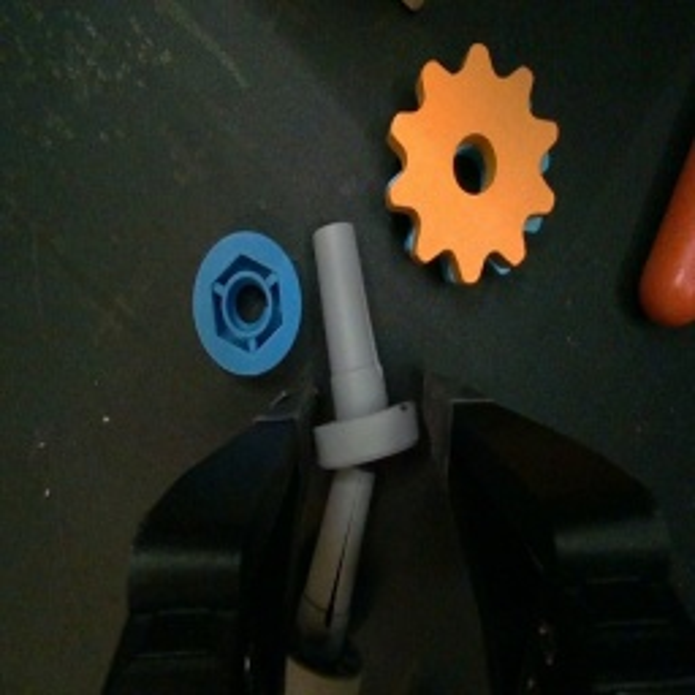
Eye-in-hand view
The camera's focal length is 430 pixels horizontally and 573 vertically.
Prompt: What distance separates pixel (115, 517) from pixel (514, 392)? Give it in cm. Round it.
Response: 14 cm

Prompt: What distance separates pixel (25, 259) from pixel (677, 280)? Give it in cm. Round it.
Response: 21 cm

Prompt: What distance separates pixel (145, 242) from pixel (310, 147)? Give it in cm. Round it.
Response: 6 cm

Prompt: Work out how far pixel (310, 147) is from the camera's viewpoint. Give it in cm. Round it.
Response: 14 cm

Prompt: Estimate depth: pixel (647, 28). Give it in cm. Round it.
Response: 14 cm

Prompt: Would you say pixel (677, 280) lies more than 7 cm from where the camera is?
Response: Yes

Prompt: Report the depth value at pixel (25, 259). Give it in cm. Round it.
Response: 13 cm

